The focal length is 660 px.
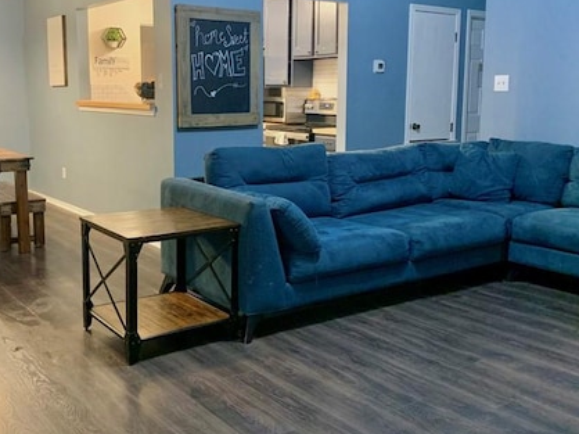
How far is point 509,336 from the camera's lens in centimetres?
352

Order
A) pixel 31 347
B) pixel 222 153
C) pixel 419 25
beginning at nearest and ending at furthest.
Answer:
pixel 31 347, pixel 222 153, pixel 419 25

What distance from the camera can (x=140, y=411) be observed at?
2.61 meters

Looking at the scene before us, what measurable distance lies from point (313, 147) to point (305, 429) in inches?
83.7

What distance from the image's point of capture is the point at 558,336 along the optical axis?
11.6ft

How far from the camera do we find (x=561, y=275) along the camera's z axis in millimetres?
4540

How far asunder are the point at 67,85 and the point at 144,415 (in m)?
4.67

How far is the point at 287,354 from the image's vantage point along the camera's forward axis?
126 inches

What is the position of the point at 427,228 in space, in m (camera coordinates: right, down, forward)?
(0.82, 0.06, 3.98)

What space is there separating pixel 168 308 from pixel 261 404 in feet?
3.08

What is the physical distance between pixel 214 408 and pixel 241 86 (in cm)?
289

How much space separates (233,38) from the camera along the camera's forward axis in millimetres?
4840

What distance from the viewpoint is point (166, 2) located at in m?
4.54

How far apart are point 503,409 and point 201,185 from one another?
6.20 feet

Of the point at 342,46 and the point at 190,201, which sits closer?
the point at 190,201

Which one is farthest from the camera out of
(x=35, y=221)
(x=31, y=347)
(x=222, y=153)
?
(x=35, y=221)

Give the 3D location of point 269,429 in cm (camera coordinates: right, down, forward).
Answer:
(-8, 79, 251)

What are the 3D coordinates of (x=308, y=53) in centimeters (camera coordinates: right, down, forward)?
(18, -161, 643)

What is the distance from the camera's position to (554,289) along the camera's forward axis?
14.3 feet

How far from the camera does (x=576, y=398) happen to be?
112 inches

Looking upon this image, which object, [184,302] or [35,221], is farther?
[35,221]

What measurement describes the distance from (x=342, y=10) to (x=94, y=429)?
426 centimetres
